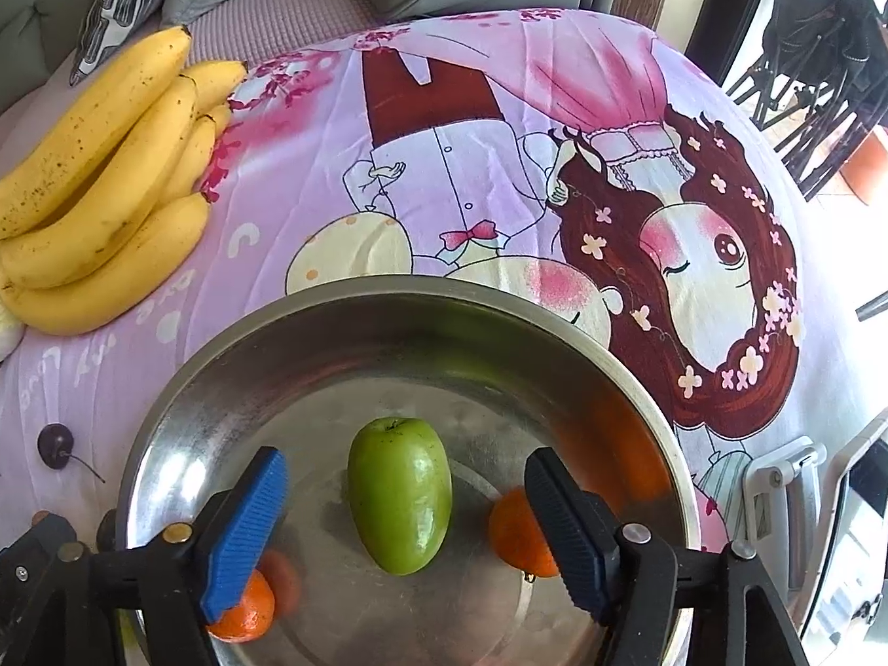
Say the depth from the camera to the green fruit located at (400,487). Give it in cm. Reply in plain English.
12.4 cm from the camera.
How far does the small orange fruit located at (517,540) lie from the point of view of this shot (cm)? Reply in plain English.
Depth: 12.0 cm.
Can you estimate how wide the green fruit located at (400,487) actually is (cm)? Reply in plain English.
My estimate is 3.5 cm.
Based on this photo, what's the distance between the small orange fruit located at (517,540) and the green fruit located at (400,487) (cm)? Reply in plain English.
Straight line: 4.4 cm.
